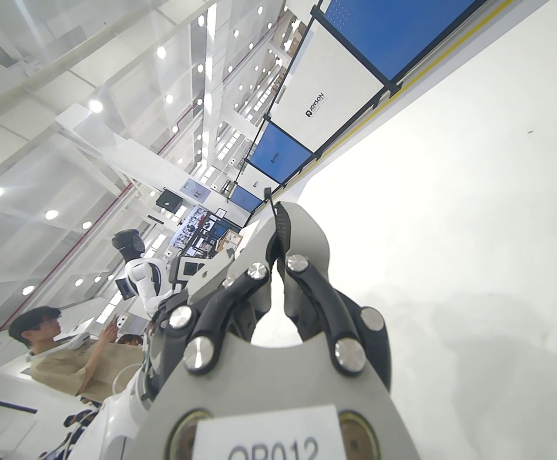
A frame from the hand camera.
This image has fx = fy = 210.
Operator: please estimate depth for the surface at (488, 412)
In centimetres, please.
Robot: 12 cm
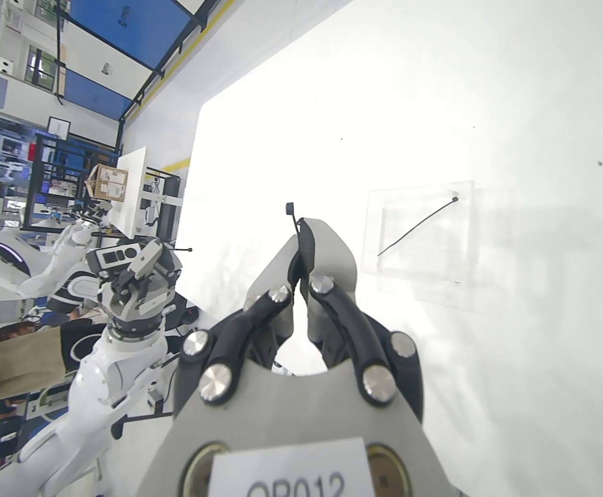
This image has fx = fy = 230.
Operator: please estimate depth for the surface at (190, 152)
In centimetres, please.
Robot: 228 cm
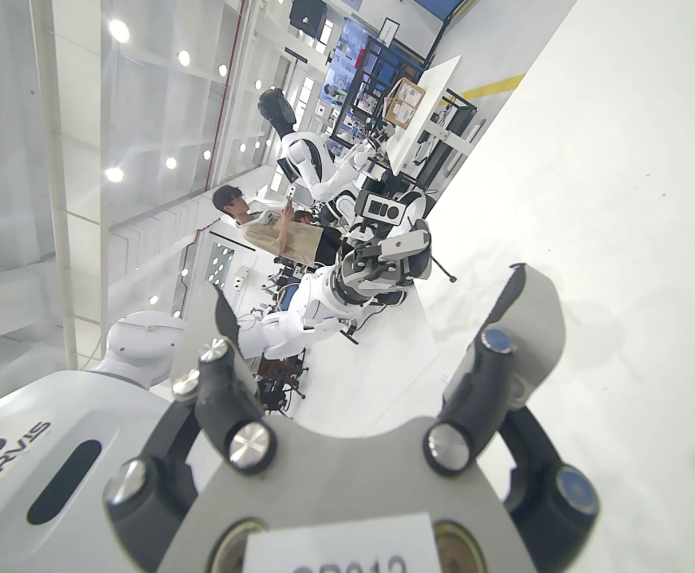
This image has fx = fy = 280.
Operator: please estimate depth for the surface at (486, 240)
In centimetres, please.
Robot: 37 cm
